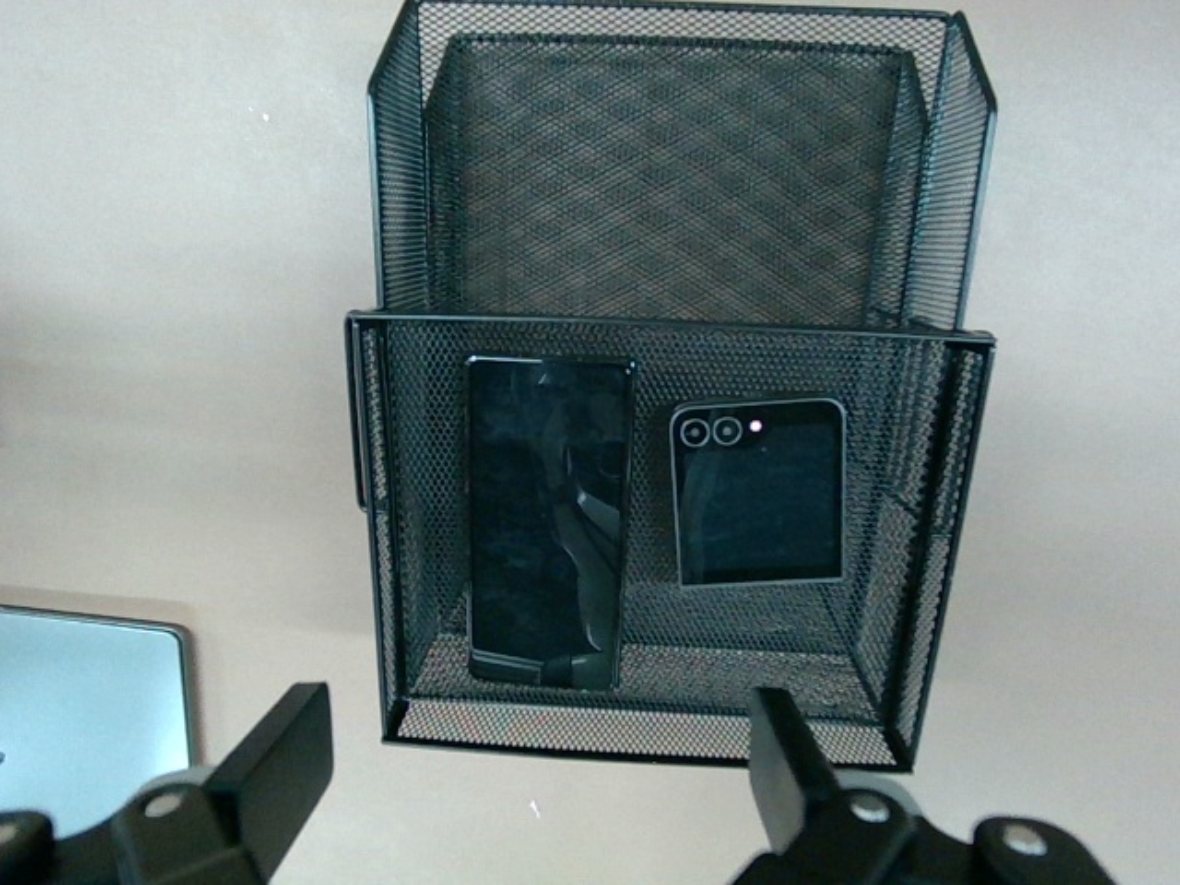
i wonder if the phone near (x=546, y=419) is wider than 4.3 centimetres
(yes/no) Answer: Yes
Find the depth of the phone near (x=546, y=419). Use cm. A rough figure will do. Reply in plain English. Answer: From the lens, the phone near (x=546, y=419) is about 30 centimetres away.
